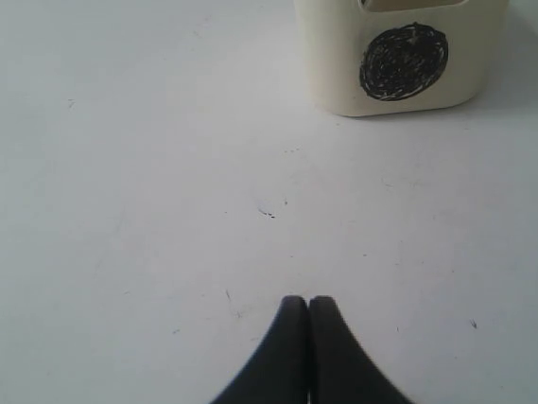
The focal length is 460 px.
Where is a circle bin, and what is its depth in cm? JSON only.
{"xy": [402, 57], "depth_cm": 34.8}
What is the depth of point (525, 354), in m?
0.235
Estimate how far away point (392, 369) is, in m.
0.234
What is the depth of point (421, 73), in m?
0.361
